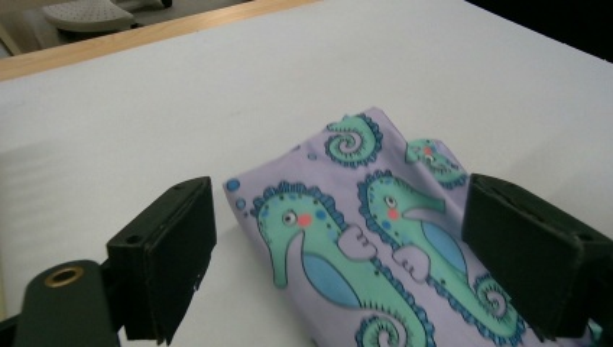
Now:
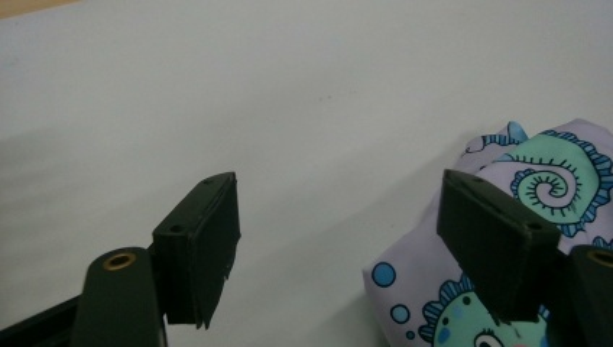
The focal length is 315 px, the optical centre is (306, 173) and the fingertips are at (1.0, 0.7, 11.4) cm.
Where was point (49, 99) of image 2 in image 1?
[44, 124]
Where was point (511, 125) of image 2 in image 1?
[345, 116]
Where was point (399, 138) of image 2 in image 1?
[281, 133]
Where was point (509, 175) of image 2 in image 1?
[326, 138]
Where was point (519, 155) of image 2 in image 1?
[334, 127]
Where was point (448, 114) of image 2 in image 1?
[317, 117]
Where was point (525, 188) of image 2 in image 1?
[333, 145]
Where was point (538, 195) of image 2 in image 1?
[340, 148]
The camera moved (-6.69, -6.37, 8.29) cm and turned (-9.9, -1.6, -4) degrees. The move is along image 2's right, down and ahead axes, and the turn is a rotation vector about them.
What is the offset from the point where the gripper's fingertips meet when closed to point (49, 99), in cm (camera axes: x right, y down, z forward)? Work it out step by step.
In image 1: (44, 124)
Lens distortion: small
With the camera's turn undone = (44, 124) rotated by (9.9, 1.6, 4) degrees = (53, 49)
Disparity in y = 49 - 99 = -50 px
Pixels from centre = 49 - 173 = -124 px
Depth = (focal length · move down - pixels from centre · move ahead) / disparity = (315 · (-6.37) - (-124) · 8.29) / (-50) = (-2006.55 - (-1027.96)) / (-50) = -978.59 / (-50) = 19.6 cm
Right of the camera ≈ -16.2 cm
Down from the camera ≈ -4.7 cm
From the fingertips = (right, down, depth) - fingertips = (-16.2, -4.7, 19.6) - (1.0, 0.7, 11.4) = (-17.2, -5.4, 8.2) cm
If I closed now, would that point be between the fingertips? no
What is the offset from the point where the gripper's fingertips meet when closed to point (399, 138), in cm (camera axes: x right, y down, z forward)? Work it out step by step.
In image 1: (281, 133)
Lens distortion: small
With the camera's turn undone = (281, 133) rotated by (9.9, 1.6, 4) degrees = (294, 75)
Disparity in x = 294 - 399 = -105 px
Pixels from centre = 294 - 306 = -12 px
Depth = (focal length · move right - pixels from centre · move ahead) / disparity = (315 · (-6.69) - (-12) · 8.29) / (-105) = (-2107.35 - (-99.48)) / (-105) = -2007.87 / (-105) = 19.1 cm
Right of the camera = (x - centre x) · depth / focal length = (399 - 306) · 19.1 / 315 = 5.6 cm
Down from the camera = (y - centre y) · depth / focal length = (138 - 173) · 19.1 / 315 = -2.1 cm
From the fingertips = (right, down, depth) - fingertips = (5.6, -2.1, 19.1) - (1.0, 0.7, 11.4) = (4.6, -2.8, 7.7) cm
If I closed now, would that point be between the fingertips? no
